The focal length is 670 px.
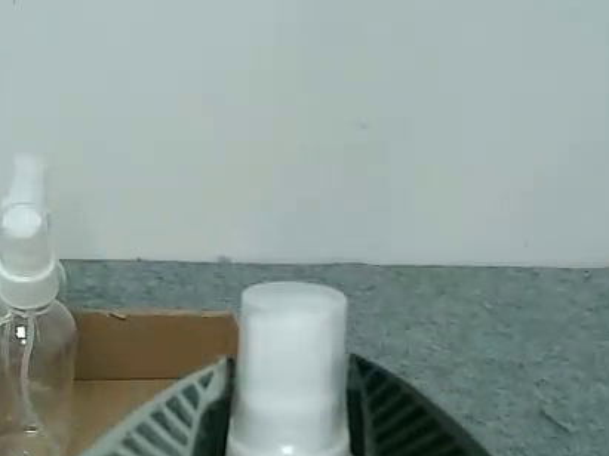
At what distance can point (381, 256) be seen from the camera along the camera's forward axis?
70.1cm

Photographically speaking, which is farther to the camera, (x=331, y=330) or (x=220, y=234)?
(x=220, y=234)

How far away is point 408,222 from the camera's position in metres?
0.692

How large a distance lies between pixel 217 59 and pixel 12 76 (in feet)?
0.492

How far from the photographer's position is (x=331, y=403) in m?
0.125

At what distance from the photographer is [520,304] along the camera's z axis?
0.675 meters

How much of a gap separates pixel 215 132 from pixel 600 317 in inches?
17.02

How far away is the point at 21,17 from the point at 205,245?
0.245 m

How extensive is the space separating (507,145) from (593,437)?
29.4 cm

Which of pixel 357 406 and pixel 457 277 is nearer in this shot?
pixel 357 406

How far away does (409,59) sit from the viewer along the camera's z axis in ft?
1.946

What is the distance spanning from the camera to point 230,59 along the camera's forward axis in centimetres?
54.3

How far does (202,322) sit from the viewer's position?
0.459 meters

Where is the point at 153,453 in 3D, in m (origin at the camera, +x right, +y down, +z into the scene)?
(-0.022, 0.033, 0.097)

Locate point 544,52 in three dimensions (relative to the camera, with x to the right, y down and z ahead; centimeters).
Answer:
(22.4, -16.3, 63.0)

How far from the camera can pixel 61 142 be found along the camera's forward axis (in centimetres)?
53.5

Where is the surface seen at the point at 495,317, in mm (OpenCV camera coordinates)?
(187, 87, 645)

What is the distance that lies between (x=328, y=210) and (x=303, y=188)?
0.040 meters

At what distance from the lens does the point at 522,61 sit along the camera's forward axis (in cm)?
62.8

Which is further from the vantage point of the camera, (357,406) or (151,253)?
(151,253)

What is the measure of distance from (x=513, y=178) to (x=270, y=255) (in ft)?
0.880
